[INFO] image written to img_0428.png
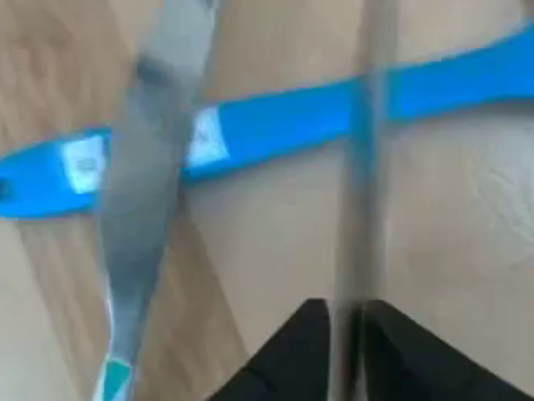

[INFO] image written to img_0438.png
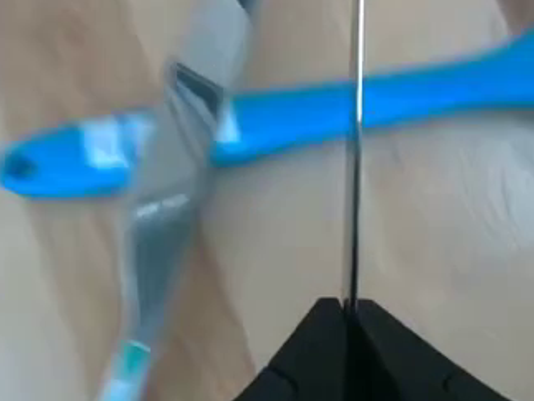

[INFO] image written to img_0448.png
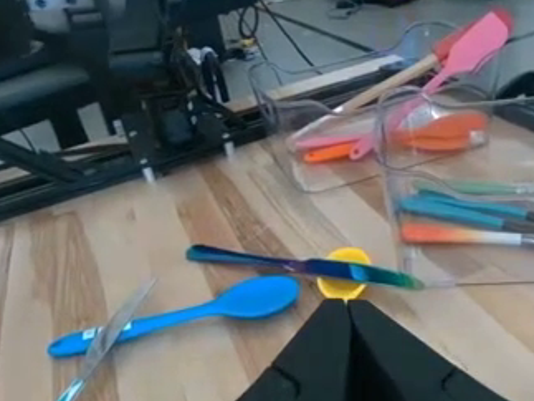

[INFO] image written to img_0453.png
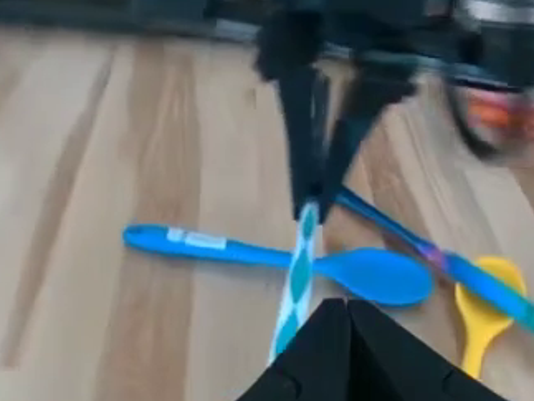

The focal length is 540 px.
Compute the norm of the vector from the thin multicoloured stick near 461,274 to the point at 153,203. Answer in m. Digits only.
0.218
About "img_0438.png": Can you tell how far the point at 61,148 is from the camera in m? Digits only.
0.138
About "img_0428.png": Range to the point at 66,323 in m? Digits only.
0.139
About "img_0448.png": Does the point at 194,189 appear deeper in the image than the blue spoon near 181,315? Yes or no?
yes
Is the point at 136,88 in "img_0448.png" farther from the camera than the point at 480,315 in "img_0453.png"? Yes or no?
yes
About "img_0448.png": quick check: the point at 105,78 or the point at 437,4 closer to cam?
point at 105,78
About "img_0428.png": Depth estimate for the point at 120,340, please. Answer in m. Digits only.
0.117
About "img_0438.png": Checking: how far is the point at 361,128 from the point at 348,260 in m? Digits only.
0.032
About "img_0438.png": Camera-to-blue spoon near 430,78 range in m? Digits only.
0.118
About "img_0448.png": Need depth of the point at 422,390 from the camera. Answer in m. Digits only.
0.066
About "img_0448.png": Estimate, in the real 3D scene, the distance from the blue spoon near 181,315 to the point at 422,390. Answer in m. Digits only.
0.371
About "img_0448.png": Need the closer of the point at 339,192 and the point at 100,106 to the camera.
point at 339,192
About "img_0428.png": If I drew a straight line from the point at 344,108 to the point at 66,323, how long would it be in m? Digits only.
0.088
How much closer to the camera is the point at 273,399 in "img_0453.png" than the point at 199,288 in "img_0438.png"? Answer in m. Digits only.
0.075
